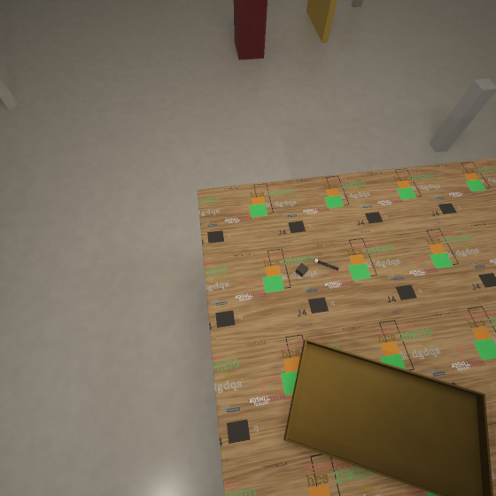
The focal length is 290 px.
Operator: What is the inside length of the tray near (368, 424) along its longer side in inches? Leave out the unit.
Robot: 14.8
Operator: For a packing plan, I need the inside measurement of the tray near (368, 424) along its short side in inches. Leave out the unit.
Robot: 7.7
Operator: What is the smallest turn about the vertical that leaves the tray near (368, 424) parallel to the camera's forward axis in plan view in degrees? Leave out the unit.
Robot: 75
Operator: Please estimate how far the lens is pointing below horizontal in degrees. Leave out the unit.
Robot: 62
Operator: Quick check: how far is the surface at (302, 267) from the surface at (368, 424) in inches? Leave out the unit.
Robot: 14.2
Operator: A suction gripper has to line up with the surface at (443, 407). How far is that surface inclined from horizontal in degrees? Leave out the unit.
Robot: 0
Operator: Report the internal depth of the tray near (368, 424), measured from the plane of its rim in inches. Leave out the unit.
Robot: 0.8
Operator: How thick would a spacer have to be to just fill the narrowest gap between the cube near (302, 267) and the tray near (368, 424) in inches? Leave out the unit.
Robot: 6.3
